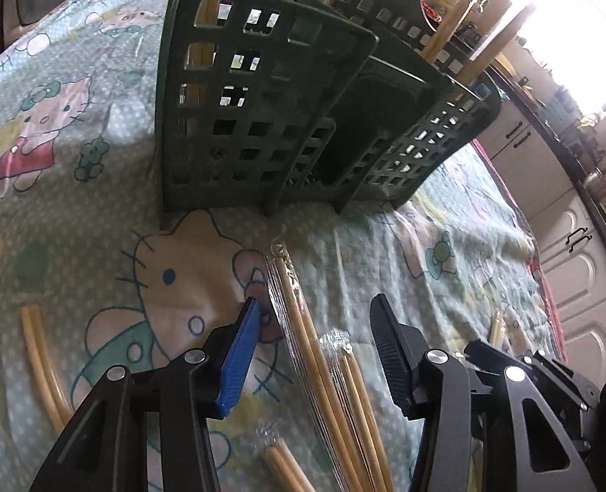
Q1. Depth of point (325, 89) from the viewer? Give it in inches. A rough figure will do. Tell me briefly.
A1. Estimated at 3 in.

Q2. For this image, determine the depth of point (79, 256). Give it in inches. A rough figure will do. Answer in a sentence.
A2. It's 4 in away.

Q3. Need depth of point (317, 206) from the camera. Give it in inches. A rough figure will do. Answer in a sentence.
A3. That's 6 in.

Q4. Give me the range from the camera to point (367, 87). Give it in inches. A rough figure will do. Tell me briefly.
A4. 4 in, roughly.

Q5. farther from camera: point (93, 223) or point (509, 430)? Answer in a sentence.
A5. Point (93, 223), it's more distant.

